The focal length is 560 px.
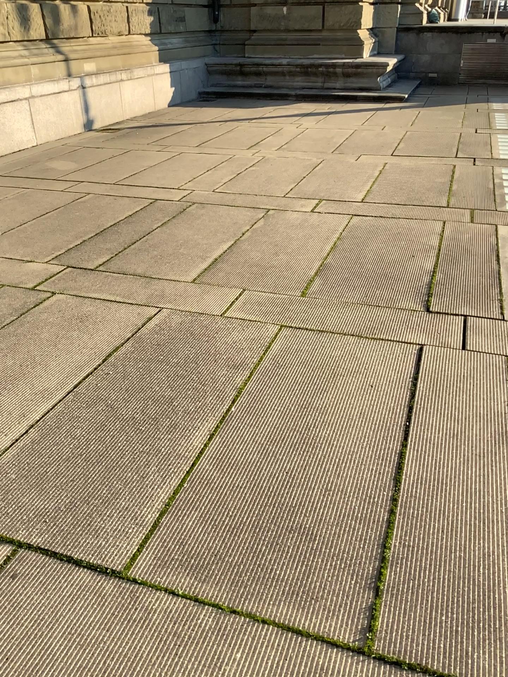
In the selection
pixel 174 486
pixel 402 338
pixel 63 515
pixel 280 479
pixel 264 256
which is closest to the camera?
pixel 174 486

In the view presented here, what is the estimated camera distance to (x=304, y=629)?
139 cm

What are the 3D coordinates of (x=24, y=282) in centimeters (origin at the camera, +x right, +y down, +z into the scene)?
(-152, -32, 371)

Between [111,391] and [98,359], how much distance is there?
31 cm

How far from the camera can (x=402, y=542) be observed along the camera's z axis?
5.83ft

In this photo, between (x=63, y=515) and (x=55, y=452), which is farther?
(x=55, y=452)

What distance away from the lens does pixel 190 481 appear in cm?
206

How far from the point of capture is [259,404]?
8.03ft

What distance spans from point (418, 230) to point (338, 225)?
623mm

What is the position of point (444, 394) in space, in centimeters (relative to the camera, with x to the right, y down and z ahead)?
(85, 28, 247)

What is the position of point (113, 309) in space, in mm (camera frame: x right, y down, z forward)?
(-824, -129, 3312)

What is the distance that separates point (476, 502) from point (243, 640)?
928 mm

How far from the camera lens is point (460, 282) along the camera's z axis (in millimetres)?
3486

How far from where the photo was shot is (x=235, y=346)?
2.90 m

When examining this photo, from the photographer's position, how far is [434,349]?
282cm

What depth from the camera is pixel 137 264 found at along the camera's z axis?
3916mm

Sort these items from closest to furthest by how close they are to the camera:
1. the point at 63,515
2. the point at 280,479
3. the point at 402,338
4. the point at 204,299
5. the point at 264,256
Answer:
the point at 63,515
the point at 280,479
the point at 402,338
the point at 204,299
the point at 264,256

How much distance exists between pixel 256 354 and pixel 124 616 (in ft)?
4.88

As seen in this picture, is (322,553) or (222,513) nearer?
(322,553)

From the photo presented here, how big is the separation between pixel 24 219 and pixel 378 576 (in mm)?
4409

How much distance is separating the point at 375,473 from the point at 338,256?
217 cm

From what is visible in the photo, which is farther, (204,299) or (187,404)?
(204,299)

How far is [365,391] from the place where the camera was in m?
2.53
